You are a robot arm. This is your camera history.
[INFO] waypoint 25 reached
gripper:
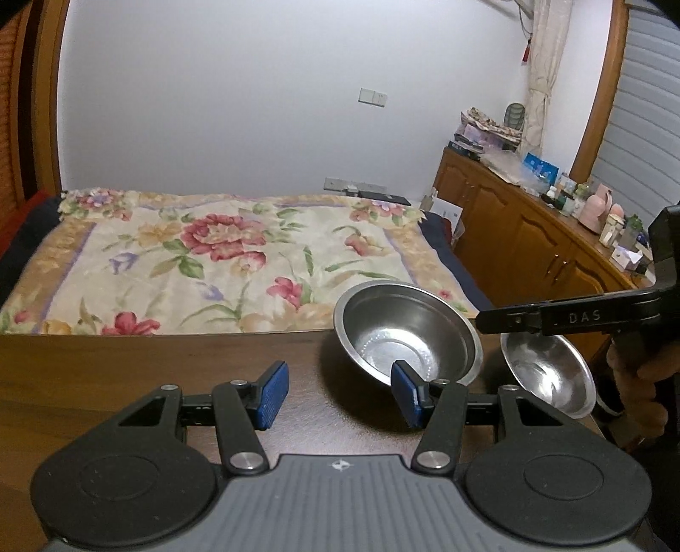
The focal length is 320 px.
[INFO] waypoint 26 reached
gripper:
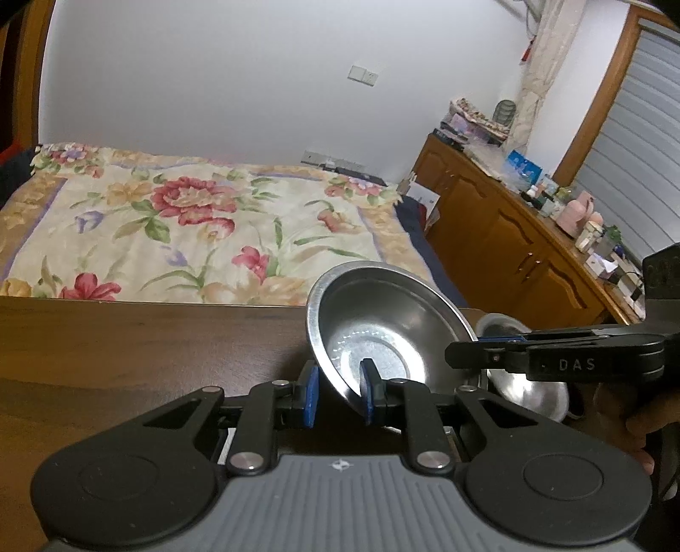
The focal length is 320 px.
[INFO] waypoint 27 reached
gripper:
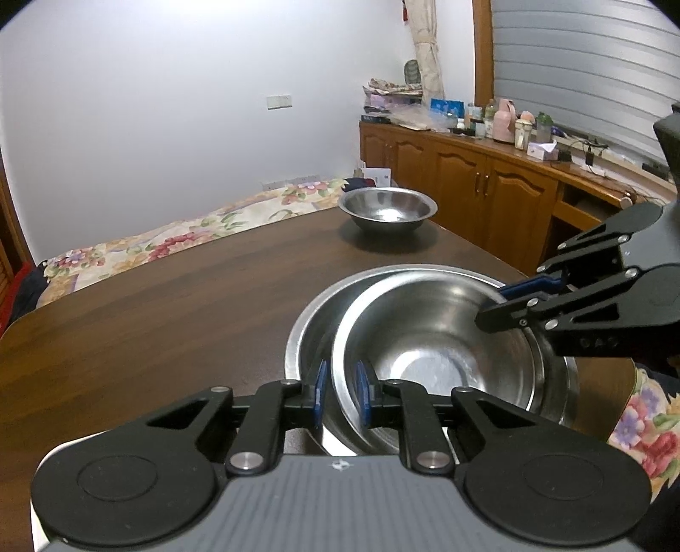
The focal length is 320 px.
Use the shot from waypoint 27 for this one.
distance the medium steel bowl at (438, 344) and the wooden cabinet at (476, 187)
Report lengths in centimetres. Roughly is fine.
140 cm.
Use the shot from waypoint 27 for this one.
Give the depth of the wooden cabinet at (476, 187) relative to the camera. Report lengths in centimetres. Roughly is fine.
136 cm.
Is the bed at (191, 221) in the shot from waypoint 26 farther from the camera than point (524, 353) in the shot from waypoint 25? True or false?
True.
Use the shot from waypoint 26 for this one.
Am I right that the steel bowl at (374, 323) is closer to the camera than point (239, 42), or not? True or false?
True.
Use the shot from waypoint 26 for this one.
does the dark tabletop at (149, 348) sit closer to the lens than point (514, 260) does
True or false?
True.
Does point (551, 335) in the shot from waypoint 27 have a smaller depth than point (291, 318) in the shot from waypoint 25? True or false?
True.
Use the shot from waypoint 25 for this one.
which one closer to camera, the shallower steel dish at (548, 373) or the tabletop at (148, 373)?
The tabletop.
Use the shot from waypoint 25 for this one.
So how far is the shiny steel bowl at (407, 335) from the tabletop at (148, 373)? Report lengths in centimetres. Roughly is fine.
23 cm.
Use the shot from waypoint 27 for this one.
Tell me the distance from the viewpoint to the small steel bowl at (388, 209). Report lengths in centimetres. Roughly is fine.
46 cm.
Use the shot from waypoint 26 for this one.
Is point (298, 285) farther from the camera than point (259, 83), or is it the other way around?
Point (259, 83).
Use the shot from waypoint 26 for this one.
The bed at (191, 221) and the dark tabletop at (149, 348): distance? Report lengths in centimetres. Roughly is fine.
62 cm.
